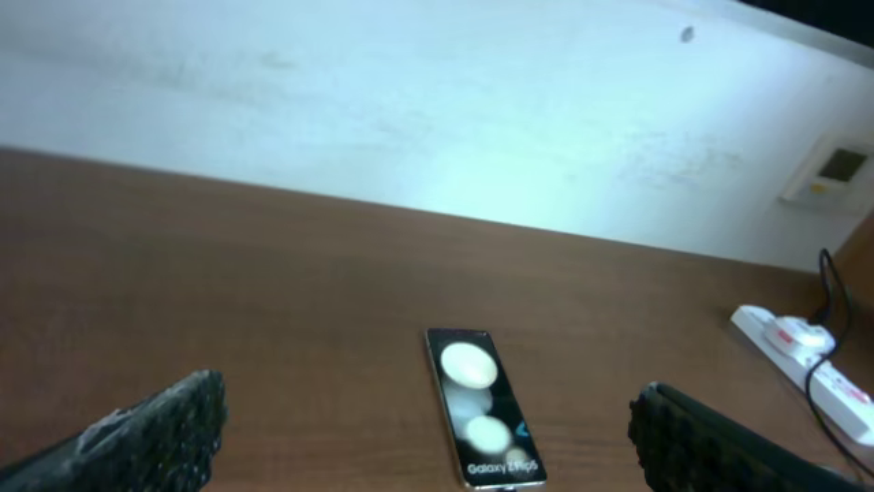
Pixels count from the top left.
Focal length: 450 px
(1) What is the separation between the fingertips and the phone at (496, 450)? Give it in centimetres.
Solution: 30 cm.
